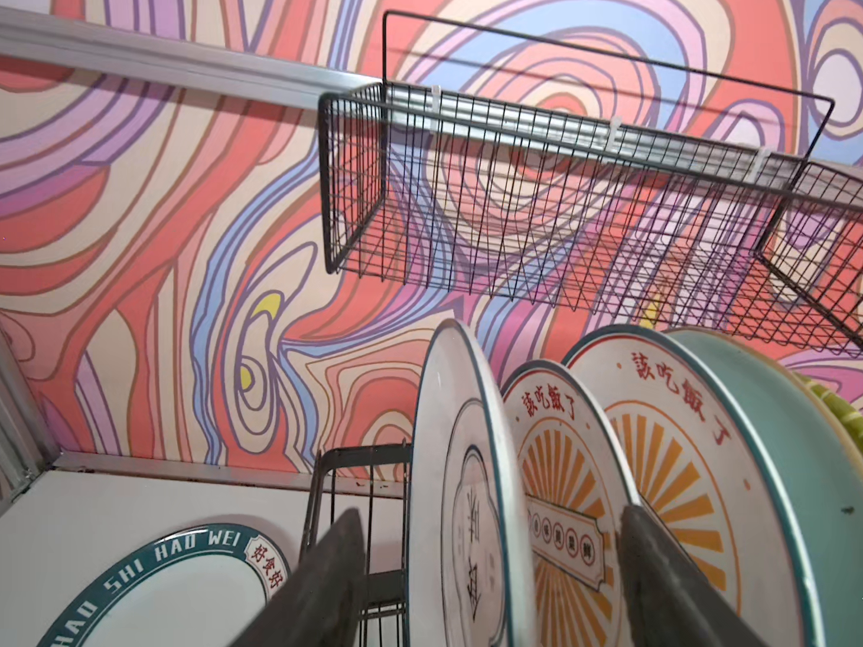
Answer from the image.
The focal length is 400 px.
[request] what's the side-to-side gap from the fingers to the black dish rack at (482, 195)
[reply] 0.2 cm right
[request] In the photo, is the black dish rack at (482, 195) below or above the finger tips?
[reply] above
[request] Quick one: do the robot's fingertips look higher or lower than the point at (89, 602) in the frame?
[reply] higher
